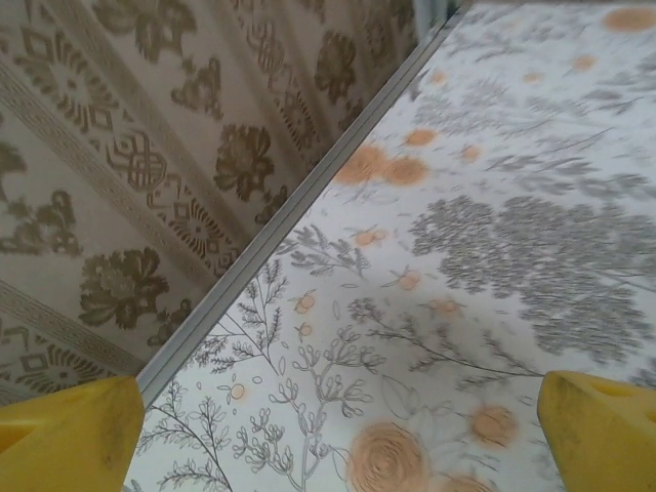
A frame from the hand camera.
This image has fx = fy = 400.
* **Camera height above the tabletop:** 22.1 cm
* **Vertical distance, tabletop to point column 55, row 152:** 12.1 cm
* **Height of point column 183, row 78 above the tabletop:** 10.5 cm
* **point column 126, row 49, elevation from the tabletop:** 13.9 cm
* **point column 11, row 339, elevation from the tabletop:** 5.5 cm
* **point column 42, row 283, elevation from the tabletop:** 6.8 cm
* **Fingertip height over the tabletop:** 12.9 cm
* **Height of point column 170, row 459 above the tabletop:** 0.0 cm
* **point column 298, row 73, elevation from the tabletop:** 4.3 cm
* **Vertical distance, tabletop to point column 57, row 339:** 3.1 cm
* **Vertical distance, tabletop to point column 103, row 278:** 3.9 cm
